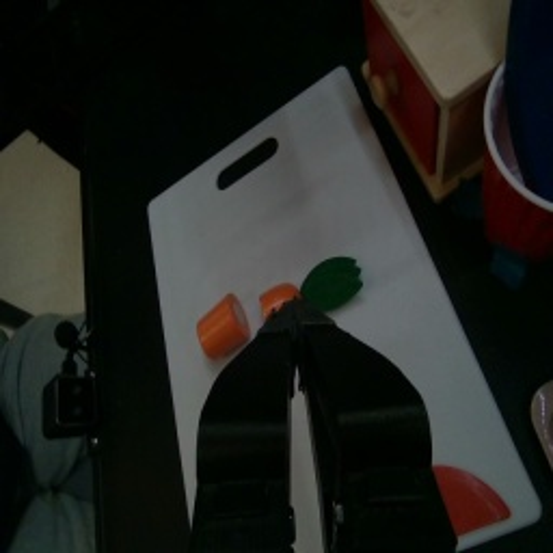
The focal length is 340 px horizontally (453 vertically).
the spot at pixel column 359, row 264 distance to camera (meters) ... 0.31
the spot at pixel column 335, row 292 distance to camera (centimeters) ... 31
